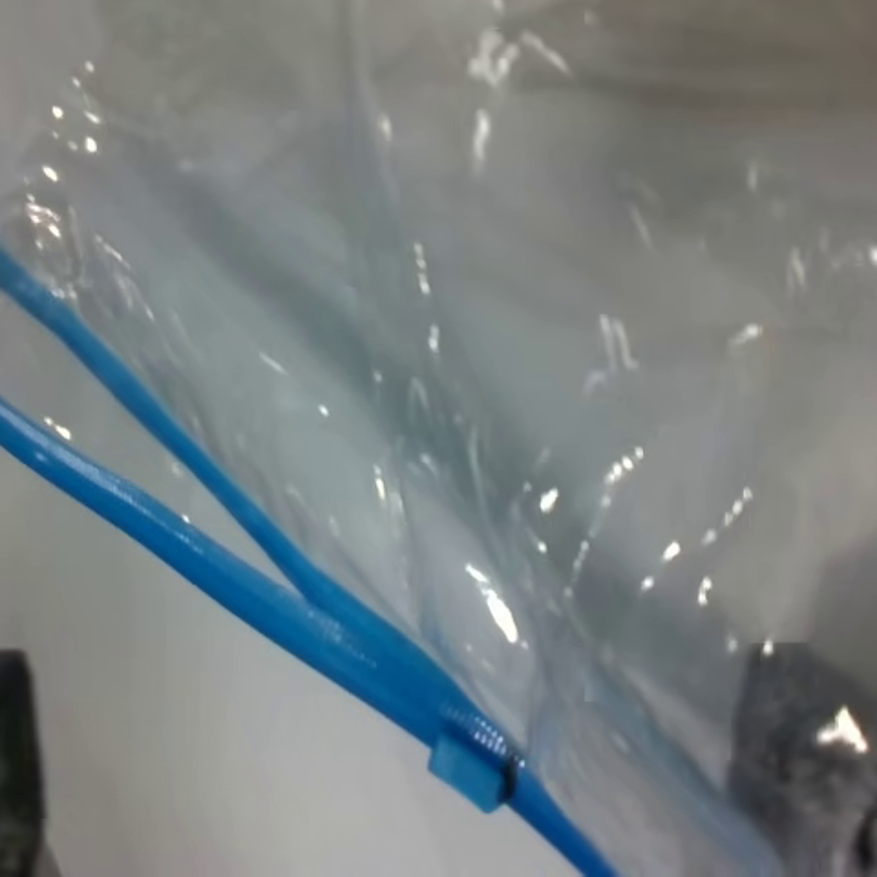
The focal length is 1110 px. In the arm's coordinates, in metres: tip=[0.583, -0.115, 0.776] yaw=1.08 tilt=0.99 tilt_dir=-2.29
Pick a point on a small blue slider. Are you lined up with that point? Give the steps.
Small blue slider: pixel (470, 770)
Going straight down, the gripper lands at: (661, 628)
Error right in the image ≈ -0.008 m
Error up in the image ≈ -0.017 m
Image right, in the arm's axes = (cos(yaw), sin(yaw)) = (cos(1.08), sin(1.08)) = (0.471, 0.882)
Image up, in the arm's axes = (-sin(yaw), cos(yaw)) = (-0.882, 0.471)
Move = error right × image right + error up × image up = -0.008 × (0.471, 0.882) + (-0.017) × (-0.882, 0.471) = (0.011, -0.015) m
Target = tip + move = (0.583, -0.115) + (0.011, -0.015) = (0.594, -0.130) m
Length of the move = √(0.011² + (-0.015)²) = 0.019 m
Lined up (within 0.02 m)? 0.019 < 0.02, so yes
